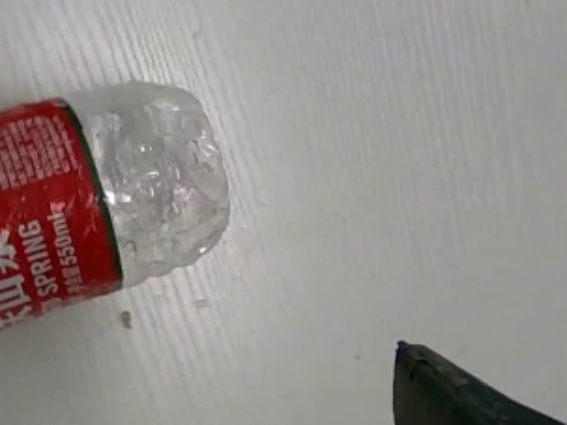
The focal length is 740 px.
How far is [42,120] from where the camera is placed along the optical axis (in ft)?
0.67

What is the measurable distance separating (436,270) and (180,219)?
14.1 centimetres

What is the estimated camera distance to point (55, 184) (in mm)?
194

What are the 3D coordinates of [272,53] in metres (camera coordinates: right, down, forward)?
(-0.005, -0.058, 0.278)

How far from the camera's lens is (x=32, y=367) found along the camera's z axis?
0.26 metres

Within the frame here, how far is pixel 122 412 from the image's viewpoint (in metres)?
0.27

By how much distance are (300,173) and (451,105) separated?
0.07m

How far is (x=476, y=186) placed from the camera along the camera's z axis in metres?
0.32

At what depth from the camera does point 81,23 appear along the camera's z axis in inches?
9.81

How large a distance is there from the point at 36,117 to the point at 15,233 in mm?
36

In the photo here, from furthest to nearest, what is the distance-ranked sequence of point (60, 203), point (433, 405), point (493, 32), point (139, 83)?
point (493, 32), point (139, 83), point (60, 203), point (433, 405)

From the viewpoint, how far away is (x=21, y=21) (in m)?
0.24

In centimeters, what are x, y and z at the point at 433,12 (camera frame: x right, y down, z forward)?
(5.8, -7.8, 30.4)

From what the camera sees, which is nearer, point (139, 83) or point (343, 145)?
point (139, 83)

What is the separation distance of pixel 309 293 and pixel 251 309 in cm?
2.5

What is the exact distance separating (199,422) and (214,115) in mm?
119

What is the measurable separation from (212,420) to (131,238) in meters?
0.11

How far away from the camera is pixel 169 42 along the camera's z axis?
262mm

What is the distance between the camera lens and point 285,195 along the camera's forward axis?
28.7 cm

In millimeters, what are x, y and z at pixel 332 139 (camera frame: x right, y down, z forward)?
(18, -28, 292)

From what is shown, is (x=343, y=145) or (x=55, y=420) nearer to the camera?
(x=55, y=420)

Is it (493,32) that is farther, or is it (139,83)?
(493,32)

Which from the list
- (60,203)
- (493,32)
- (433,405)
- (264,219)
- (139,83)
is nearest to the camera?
(433,405)
